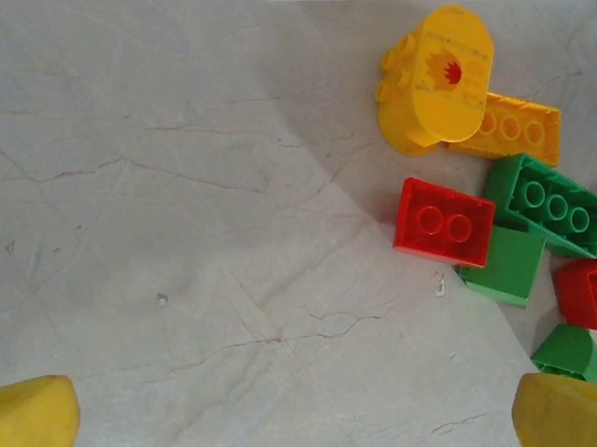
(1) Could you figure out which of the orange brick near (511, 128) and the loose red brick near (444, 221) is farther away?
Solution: orange brick
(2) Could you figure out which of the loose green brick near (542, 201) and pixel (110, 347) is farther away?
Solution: loose green brick near (542, 201)
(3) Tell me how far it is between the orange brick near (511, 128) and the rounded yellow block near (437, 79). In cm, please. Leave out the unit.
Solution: 6.7
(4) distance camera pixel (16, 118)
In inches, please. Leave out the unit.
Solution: 6.6
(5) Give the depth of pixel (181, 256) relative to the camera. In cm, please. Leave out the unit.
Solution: 18.4
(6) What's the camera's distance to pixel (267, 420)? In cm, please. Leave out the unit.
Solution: 19.1
